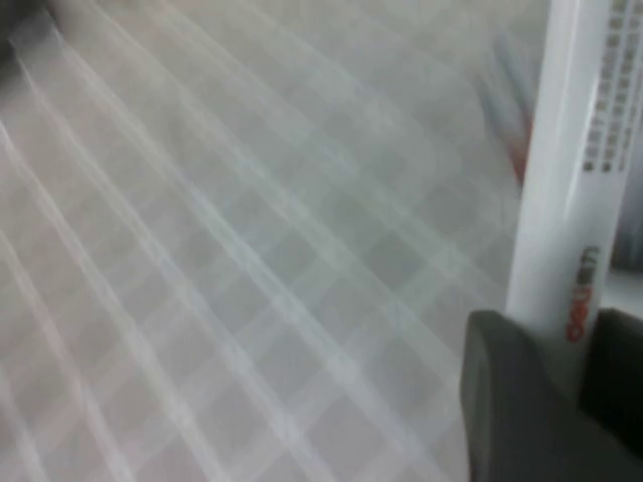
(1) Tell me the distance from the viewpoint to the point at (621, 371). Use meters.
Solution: The point at (621, 371) sits about 0.096 m away.
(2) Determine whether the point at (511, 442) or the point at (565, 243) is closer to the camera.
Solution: That would be the point at (511, 442).
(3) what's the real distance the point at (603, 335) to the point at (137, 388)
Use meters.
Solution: Estimated: 0.287 m.
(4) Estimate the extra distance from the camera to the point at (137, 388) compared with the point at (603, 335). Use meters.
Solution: Close to 0.237 m.
